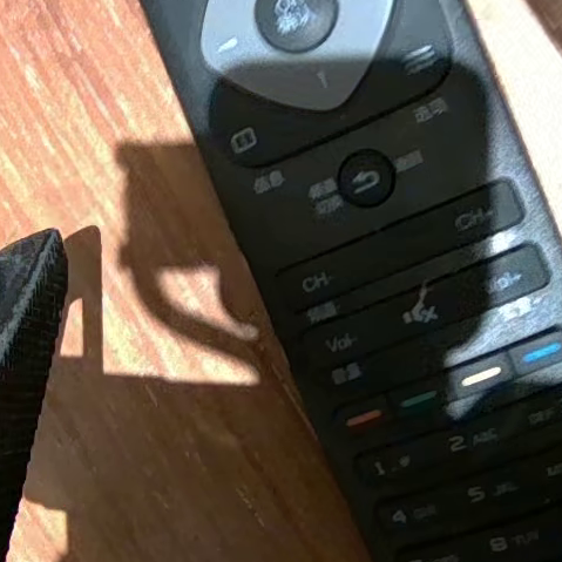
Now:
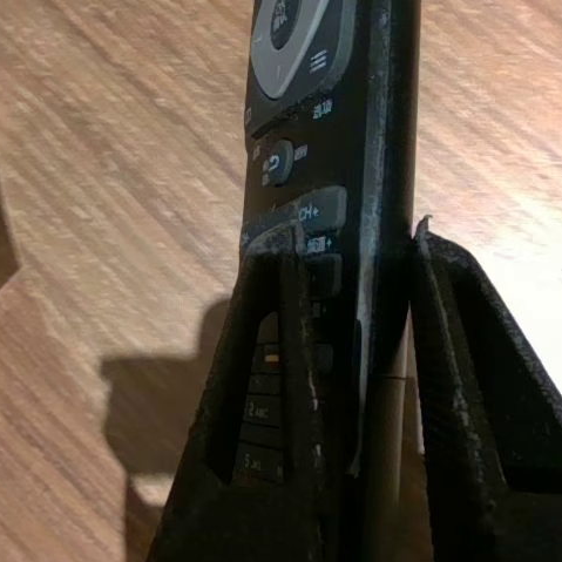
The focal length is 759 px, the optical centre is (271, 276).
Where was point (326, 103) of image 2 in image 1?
moved
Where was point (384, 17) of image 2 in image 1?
moved
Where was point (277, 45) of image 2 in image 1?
moved
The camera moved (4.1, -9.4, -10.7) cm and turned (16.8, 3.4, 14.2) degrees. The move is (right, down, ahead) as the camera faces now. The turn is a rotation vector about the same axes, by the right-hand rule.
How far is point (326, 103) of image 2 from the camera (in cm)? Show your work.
In image 1: it moved, so can't triangulate
Depth ≈ 13.4 cm
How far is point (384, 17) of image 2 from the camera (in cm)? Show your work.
In image 1: it moved, so can't triangulate
Depth ≈ 13.1 cm
